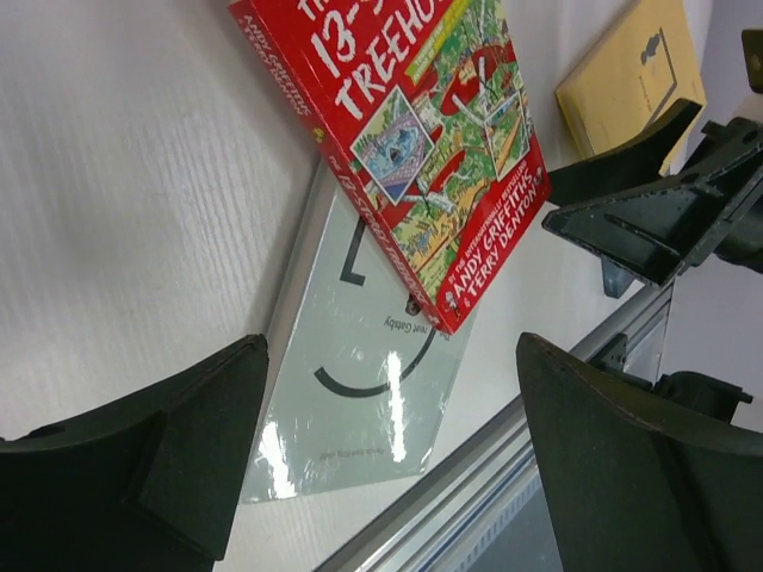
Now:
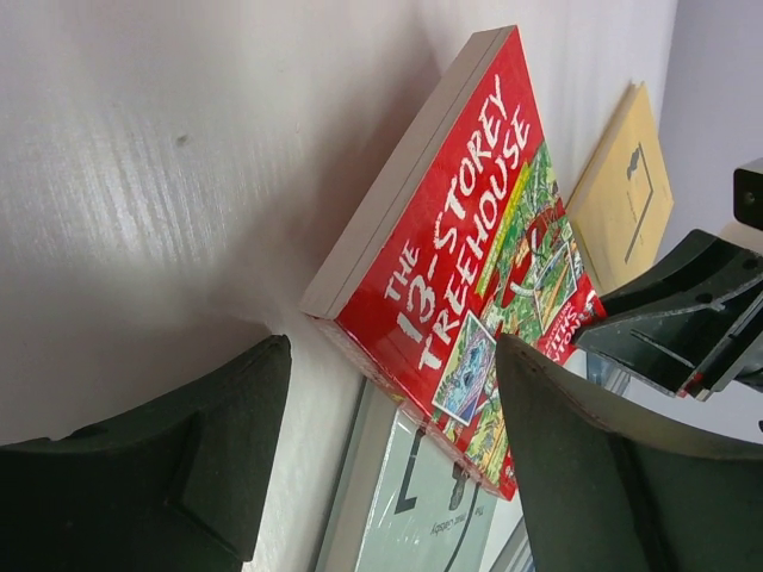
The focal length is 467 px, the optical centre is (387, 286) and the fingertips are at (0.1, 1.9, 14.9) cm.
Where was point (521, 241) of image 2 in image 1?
[466, 59]
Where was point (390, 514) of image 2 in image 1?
[334, 277]
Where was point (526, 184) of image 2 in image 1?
[470, 4]
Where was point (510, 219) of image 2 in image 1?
[451, 28]
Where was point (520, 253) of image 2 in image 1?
[464, 71]
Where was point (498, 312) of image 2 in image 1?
[437, 115]
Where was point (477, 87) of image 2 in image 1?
out of view
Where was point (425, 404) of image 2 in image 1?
[341, 144]
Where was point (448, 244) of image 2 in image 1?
[373, 4]
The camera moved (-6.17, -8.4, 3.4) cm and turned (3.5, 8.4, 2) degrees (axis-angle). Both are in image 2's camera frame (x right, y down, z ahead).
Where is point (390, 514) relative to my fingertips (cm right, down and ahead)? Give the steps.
In image 1: (334, 277)
Lens distortion: small
Without the rotation = (334, 277) rotated by (-3.5, -8.4, -2) degrees = (263, 309)
Shift in y = 309 − 514 = -205 px
Pixels from centre = 309 − 286 = 23 px
Depth = (focal length × move down − pixels from centre × move ahead) / shift = (467 × (-8.4) − 23 × 3.4) / (-205) = (-3922.8 − 78.2) / (-205) = -4001 / (-205) = 19.5 cm
Right of the camera = (x − centre x) × depth / focal length = (390 − 387) × 19.5 / 467 = 0.1 cm
Down from the camera = (y − centre y) × depth / focal length = (514 − 286) × 19.5 / 467 = 9.5 cm
From the fingertips = (right, down, depth) − fingertips = (0.1, 9.5, 19.5) − (0.1, 1.9, 14.9) = (0.0, 7.6, 4.6) cm
If I closed now, would that point be between the fingertips? no
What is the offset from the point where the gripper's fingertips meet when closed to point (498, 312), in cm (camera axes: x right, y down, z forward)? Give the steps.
In image 1: (437, 115)
Lens distortion: small
Without the rotation = (437, 115) rotated by (-3.5, -8.4, -2) degrees = (363, 147)
Shift in y = 147 − 312 = -165 px
Pixels from centre = 147 − 286 = -139 px
Depth = (focal length × move down − pixels from centre × move ahead) / shift = (467 × (-8.4) − (-139) × 3.4) / (-165) = (-3922.8 − (-472.6)) / (-165) = -3450.2 / (-165) = 20.9 cm
Right of the camera = (x − centre x) × depth / focal length = (498 − 387) × 20.9 / 467 = 5.0 cm
Down from the camera = (y − centre y) × depth / focal length = (312 − 286) × 20.9 / 467 = 1.2 cm
From the fingertips = (right, down, depth) − fingertips = (5.0, 1.2, 20.9) − (0.1, 1.9, 14.9) = (4.9, -0.7, 6.0) cm
If I closed now, would that point be between the fingertips? no
